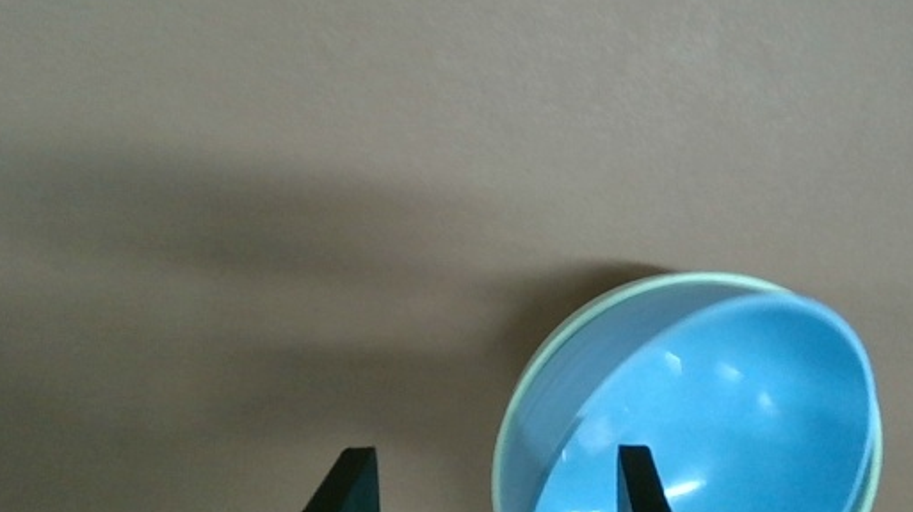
1. Along the gripper's forward direction, how far do the fingertips have left to the spot at [533, 411]? Use a full sentence.
Projected onto the approach axis, the distance from the fingertips to the spot at [533, 411] comes to 43 mm.
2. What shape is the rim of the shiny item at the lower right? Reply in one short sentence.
Its rim is rounded, like an oval from this angle.
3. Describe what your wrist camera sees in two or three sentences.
A glossy blue bowl sits tilted inside another bowl with a pale green rim, at the lower right and cut off by the bottom edge of the view. They are on a plain greyish-brown surface with soft shadows stretching to the left. The two dark tips of your gripper show at the bottom, one of them in front of the blue bowl.
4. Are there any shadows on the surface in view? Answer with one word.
Yes
5. Give the two-axis move, ignoring depth, that centers the gripper on the spot at [533, 411]. Use a full sentence.
To face the spot at [533, 411] head-on, the hand should translate 8 mm right and 1 mm up.
